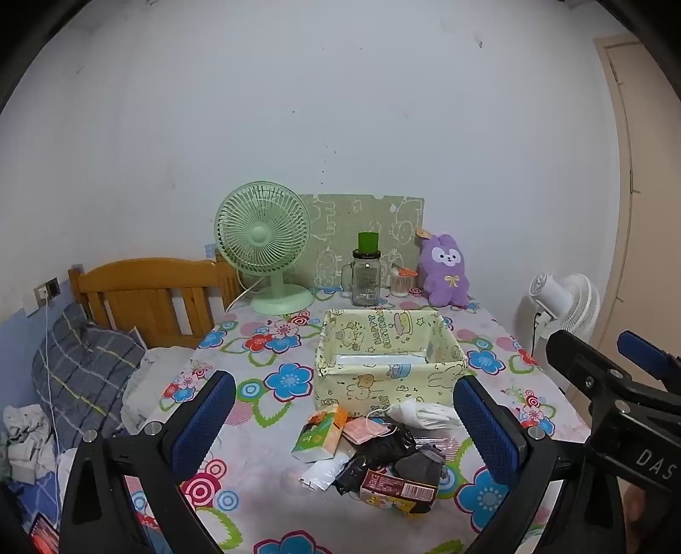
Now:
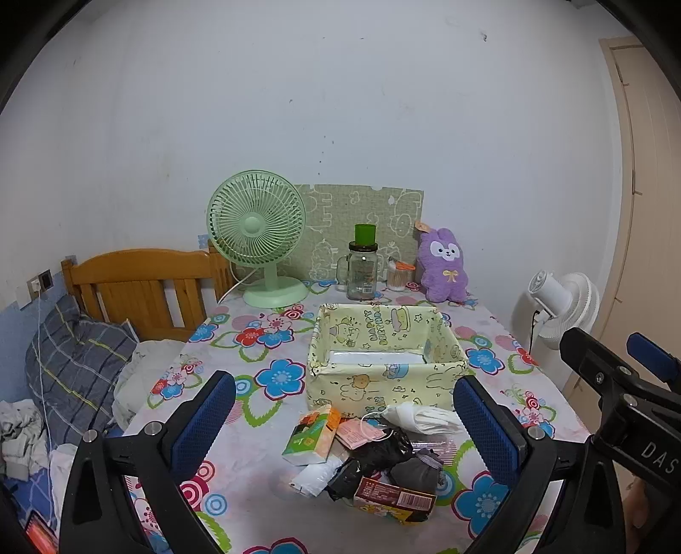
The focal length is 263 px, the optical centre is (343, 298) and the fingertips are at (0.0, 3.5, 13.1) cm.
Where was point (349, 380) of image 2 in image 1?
[355, 380]
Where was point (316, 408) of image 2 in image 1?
[324, 407]
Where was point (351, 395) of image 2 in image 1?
[357, 395]
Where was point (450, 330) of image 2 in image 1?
[451, 332]
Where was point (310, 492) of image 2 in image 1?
[319, 487]
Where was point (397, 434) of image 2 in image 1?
[400, 430]
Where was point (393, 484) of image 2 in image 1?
[397, 476]
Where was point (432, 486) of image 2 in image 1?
[434, 480]
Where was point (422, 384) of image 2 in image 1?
[424, 383]
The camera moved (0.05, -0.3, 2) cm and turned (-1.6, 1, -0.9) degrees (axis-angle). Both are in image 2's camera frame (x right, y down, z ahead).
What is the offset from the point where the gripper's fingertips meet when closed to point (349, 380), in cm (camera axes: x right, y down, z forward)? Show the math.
Match in image 1: (355, 380)
Lens distortion: small
Without the rotation = (355, 380) rotated by (1.6, -1, 0.9) degrees = (349, 372)
Parallax in y = 372 - 380 = -8 px, too small to triangulate
Estimated depth ≈ 28.7 cm
Right of the camera ≈ 0.7 cm
Down from the camera ≈ 9.3 cm
From the fingertips = (right, down, depth) - fingertips = (0.7, 9.3, 28.7) - (0.0, 3.5, 13.1) = (0.7, 5.8, 15.6) cm
Would the fingertips close on that exact spot? no
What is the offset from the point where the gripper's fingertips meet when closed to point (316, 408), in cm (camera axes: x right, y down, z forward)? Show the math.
Match in image 1: (324, 407)
Lens distortion: too large to triangulate
Estimated depth ≈ 31.3 cm
Right of the camera ≈ -3.4 cm
Down from the camera ≈ 14.0 cm
From the fingertips = (right, down, depth) - fingertips = (-3.4, 14.0, 31.3) - (0.0, 3.5, 13.1) = (-3.4, 10.5, 18.2) cm
Would the fingertips close on that exact spot? no
